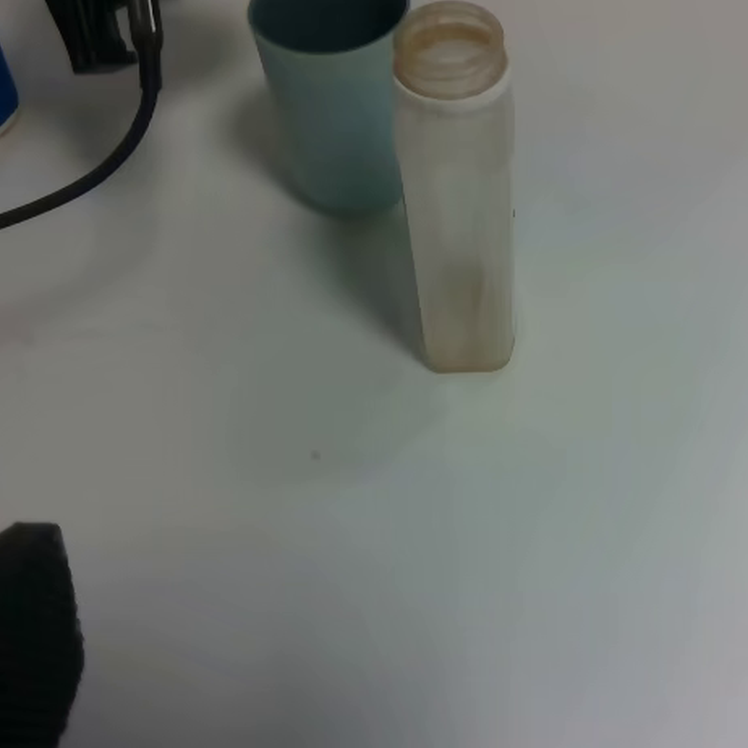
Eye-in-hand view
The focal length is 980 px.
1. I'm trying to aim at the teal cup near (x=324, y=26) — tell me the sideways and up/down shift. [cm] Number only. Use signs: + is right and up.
(-5.6, 4.0)
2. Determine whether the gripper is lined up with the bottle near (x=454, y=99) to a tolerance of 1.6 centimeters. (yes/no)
no
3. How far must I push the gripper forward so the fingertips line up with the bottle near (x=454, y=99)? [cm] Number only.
21.5
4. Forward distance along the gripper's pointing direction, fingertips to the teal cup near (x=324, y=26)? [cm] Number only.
38.0
